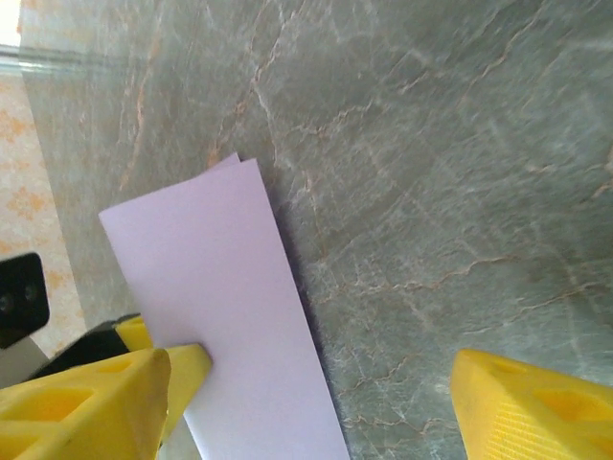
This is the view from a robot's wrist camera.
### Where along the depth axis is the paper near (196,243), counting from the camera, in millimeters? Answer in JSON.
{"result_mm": 176}

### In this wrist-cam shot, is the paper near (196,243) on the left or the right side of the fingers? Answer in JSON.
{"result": "left"}

